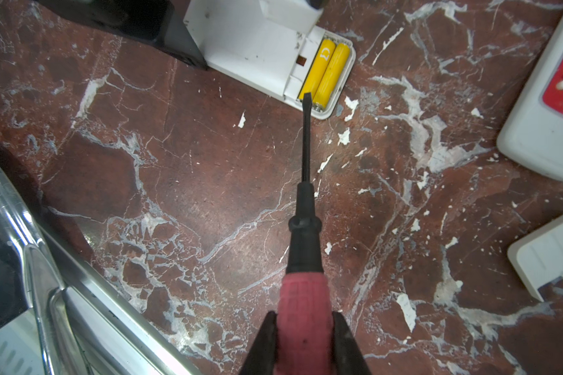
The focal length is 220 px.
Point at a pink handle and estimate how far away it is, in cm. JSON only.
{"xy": [304, 366], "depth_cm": 7.3}
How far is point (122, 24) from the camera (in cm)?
10.6
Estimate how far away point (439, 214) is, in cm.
16.3
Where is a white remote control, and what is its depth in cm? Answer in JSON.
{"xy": [561, 122], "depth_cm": 13.8}
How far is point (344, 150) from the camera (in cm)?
17.0
